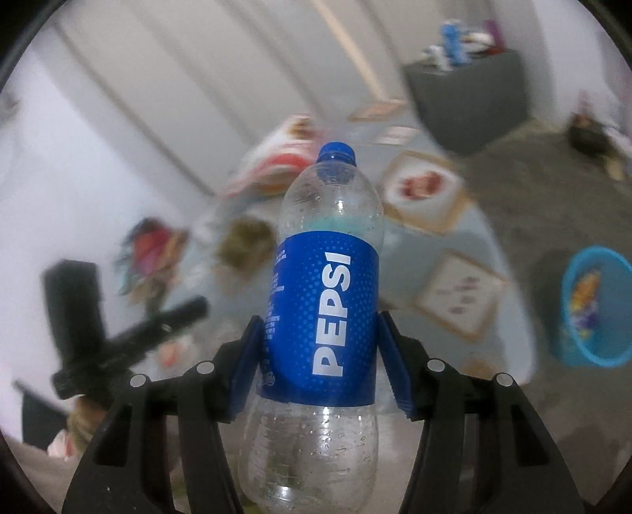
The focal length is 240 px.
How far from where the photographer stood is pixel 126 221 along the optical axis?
3.338 feet

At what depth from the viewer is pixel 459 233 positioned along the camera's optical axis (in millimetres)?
214

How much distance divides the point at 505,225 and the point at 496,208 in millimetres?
72

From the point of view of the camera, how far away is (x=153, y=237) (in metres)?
1.058

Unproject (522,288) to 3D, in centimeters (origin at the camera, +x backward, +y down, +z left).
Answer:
(-45.4, 7.0, -49.6)

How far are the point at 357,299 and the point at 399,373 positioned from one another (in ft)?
0.119

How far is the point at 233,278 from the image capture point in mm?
375

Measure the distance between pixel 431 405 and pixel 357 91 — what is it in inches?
48.74

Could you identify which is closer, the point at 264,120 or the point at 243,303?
the point at 243,303

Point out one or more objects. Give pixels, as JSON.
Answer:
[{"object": "blue basket", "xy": [597, 305]}, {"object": "empty clear Pepsi bottle", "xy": [330, 301]}]

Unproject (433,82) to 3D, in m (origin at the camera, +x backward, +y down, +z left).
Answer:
(-0.644, -0.650, -0.401)

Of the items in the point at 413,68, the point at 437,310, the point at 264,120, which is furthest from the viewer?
the point at 264,120

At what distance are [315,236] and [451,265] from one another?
15.2 centimetres

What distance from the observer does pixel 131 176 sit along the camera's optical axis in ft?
2.999

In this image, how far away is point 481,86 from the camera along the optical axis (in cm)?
55.7

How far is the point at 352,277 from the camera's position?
0.342 feet

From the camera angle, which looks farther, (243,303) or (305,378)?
(243,303)

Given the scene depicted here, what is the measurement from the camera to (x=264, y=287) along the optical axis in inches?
12.85
